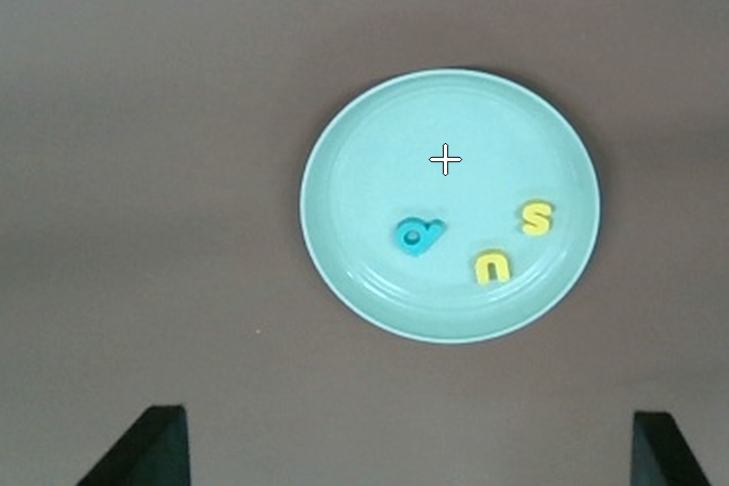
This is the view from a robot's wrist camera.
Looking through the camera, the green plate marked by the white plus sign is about 51.2 cm away.
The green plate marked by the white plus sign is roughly 19.9 cm across.
